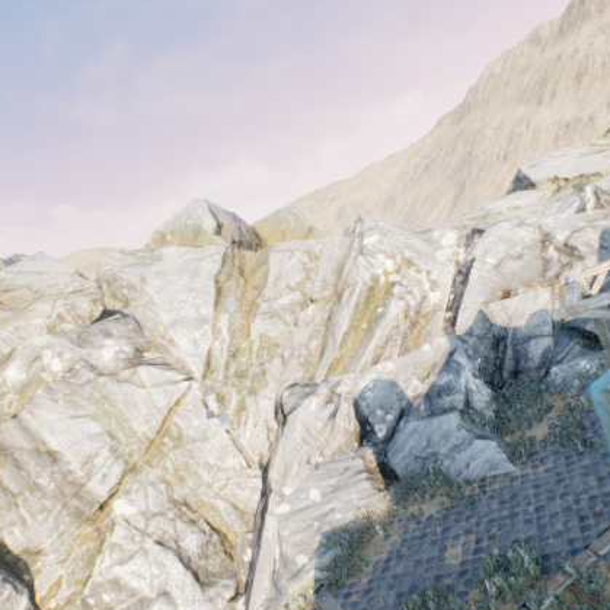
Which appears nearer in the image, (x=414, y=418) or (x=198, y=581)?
(x=414, y=418)

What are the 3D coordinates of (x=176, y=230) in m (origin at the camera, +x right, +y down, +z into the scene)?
(-6.78, -4.05, 26.32)

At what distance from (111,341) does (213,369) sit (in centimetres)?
500

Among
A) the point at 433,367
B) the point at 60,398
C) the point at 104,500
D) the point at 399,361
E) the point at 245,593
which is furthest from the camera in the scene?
the point at 60,398

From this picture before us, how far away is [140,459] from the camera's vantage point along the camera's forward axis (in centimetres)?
2010

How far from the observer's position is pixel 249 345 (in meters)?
21.8

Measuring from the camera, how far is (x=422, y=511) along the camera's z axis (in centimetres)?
1065

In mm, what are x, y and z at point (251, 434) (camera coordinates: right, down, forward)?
(-2065, 5247, 19376)

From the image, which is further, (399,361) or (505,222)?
(505,222)

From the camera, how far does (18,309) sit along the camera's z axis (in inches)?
999

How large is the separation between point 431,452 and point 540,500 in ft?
12.0

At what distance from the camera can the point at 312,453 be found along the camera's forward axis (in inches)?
645

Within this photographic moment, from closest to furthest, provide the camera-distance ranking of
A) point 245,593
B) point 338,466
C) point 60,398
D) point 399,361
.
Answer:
1. point 338,466
2. point 399,361
3. point 245,593
4. point 60,398

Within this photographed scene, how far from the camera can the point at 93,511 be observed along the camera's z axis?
19455 millimetres

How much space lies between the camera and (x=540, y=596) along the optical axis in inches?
271

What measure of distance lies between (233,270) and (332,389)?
33.0 feet

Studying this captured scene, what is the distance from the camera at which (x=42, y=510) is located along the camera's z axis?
66.4ft

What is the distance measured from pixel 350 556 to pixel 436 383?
595 cm

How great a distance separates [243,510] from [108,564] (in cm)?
512

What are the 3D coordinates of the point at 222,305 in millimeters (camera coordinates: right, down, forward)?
(-3820, -14, 22938)

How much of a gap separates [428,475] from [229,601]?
1048 centimetres

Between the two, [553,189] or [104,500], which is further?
[553,189]

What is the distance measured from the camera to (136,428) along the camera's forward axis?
20351mm
